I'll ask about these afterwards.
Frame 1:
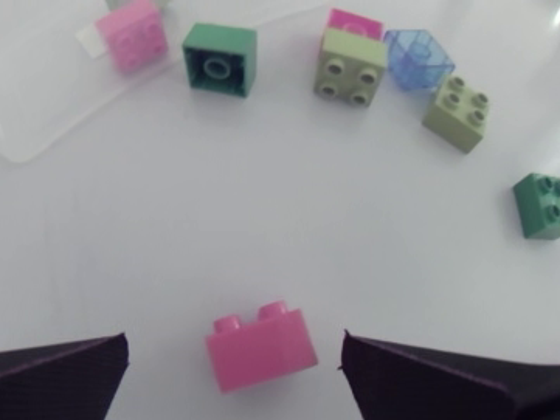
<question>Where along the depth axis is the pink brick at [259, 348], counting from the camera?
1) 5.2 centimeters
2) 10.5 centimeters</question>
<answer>2</answer>
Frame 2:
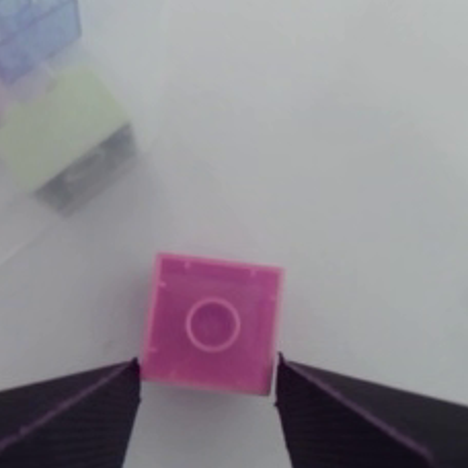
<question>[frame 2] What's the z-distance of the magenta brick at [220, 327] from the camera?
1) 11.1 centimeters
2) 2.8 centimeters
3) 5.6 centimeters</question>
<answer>1</answer>
